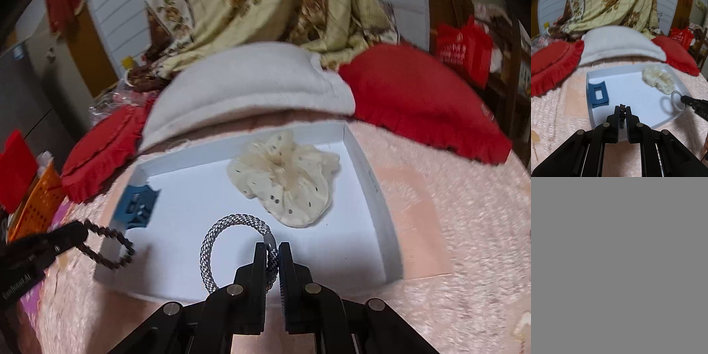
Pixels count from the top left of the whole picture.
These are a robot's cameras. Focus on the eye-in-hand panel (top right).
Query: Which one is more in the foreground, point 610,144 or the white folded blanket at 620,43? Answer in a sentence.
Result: I'd say point 610,144.
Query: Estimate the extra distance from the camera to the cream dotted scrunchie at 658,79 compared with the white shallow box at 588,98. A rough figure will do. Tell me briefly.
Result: Estimated 5 centimetres.
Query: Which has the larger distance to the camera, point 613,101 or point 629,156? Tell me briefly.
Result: Point 613,101, I'd say.
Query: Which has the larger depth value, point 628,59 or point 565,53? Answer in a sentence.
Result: I think point 628,59.
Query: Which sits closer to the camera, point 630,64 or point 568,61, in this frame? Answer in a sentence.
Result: Pretty sure it's point 568,61.
